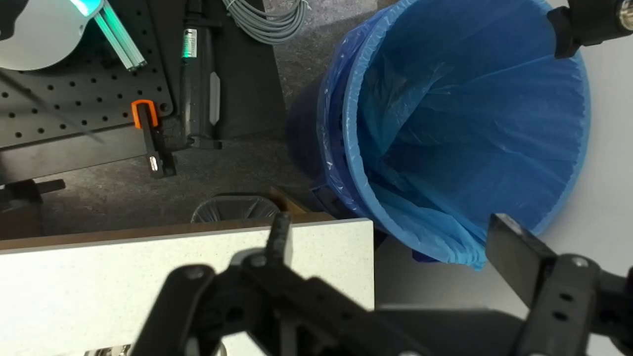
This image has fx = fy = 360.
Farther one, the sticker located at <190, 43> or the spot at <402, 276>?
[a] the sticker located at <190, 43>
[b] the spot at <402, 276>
b
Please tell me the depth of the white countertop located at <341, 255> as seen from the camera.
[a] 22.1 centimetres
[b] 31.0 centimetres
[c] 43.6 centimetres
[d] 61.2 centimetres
d
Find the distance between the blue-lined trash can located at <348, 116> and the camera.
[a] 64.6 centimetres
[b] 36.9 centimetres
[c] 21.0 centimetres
a
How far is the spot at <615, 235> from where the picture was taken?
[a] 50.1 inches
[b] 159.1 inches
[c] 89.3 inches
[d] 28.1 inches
d
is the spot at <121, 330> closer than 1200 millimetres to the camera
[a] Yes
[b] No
a
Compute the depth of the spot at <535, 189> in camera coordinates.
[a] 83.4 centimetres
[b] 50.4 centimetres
a
